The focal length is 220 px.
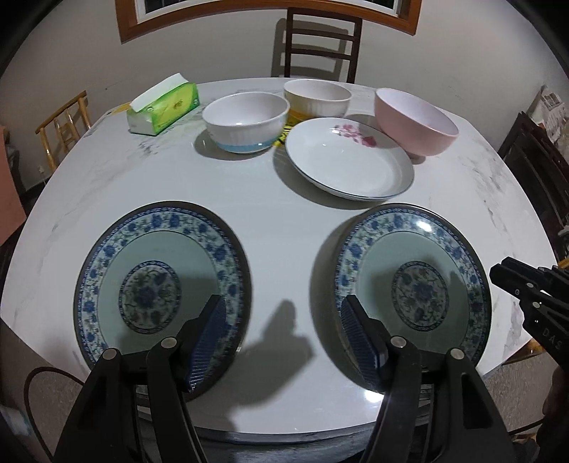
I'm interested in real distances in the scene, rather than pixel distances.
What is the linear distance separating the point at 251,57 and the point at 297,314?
117.6 centimetres

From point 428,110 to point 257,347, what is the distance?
45.3 centimetres

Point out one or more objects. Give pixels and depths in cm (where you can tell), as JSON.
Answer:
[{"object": "dark chair", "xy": [320, 54]}, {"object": "wooden chair", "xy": [66, 121]}, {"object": "white marble table", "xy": [277, 221], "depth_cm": 22.5}, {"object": "cream bowl", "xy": [317, 96]}, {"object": "green tissue box", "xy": [165, 105], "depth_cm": 30.2}, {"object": "white flowered plate", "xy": [349, 164], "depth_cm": 27.7}]

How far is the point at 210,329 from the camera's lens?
86 millimetres

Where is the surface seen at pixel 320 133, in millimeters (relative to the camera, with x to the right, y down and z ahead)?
(56, -161, 293)

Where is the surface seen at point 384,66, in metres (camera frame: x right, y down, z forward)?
(0.563, -0.978, 0.830)

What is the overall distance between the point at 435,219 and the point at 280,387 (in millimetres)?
235

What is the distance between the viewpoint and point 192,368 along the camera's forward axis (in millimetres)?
63

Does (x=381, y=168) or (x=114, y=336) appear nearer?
(x=114, y=336)

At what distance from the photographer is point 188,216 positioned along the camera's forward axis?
0.205m

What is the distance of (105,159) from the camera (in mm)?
300

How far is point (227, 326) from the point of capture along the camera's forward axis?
0.157 m

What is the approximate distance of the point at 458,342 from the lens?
14.9 cm

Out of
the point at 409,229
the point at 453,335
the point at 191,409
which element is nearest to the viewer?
the point at 191,409

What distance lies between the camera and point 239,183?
0.253m

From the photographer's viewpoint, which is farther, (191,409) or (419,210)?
(419,210)

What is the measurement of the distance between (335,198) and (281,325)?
151 mm

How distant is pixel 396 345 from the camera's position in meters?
0.068
